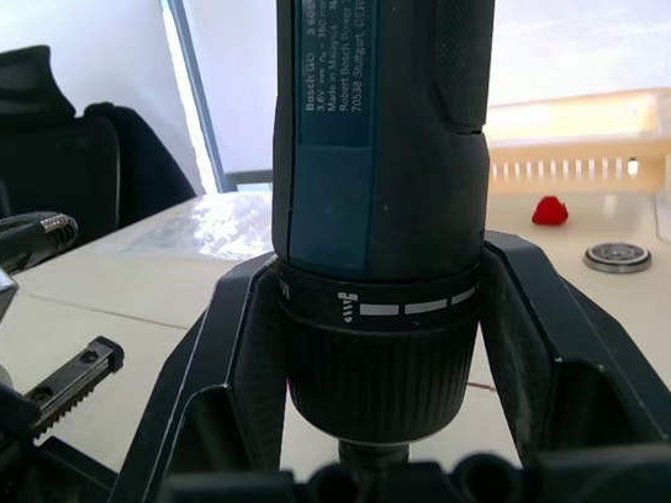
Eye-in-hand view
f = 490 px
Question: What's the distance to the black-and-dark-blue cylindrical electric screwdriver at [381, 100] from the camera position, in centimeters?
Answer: 6.9 centimeters

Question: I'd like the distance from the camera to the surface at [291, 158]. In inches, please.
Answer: 3.0 inches

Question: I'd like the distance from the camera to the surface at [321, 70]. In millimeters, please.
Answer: 71 millimeters

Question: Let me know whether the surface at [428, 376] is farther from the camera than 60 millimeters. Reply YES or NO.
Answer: YES

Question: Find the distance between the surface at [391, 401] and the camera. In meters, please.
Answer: 0.086 meters

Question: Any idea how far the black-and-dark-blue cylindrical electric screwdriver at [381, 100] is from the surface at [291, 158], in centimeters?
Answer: 1.7 centimeters

